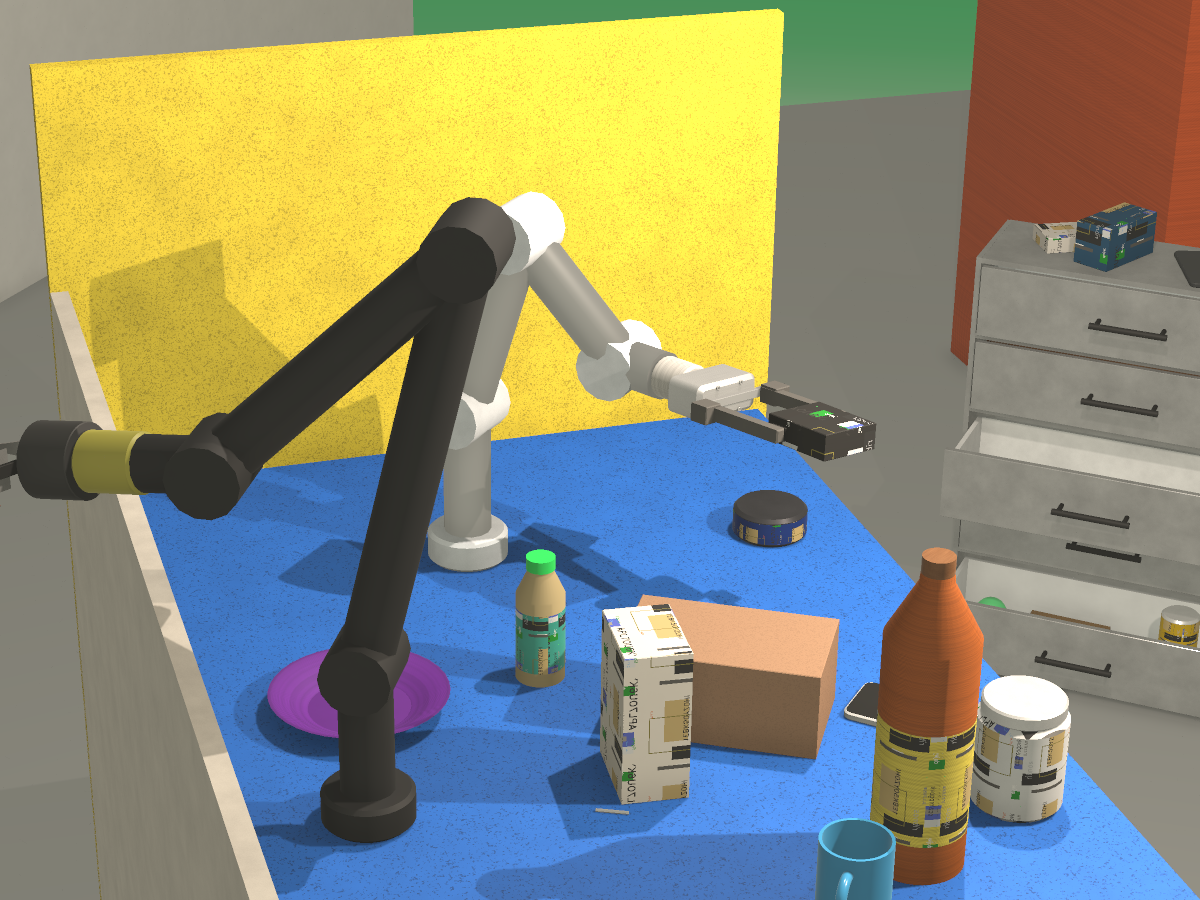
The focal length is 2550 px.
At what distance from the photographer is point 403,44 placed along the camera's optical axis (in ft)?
9.484

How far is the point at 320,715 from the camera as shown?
2535 millimetres

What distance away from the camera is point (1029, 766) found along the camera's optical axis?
2.352m

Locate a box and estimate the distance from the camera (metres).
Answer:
(825,431), 2.529 metres

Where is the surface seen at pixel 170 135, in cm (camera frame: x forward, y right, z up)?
(285.2, -48.0, 35.2)

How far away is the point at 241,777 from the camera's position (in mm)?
2438

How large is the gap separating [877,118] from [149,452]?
5.298 m

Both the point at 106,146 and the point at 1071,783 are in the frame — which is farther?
the point at 106,146

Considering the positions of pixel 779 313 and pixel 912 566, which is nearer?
pixel 912 566

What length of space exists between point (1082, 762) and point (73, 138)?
2.101 meters

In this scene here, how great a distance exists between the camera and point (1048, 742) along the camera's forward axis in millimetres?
2345

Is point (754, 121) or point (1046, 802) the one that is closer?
point (1046, 802)

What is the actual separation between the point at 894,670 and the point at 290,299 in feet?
3.430

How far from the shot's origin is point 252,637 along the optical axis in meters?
2.684

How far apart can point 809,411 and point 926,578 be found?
423 millimetres

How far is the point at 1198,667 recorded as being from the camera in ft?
13.911

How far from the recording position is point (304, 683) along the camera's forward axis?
2.578 meters

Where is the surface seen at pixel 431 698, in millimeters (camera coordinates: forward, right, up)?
(2549, -168, -248)
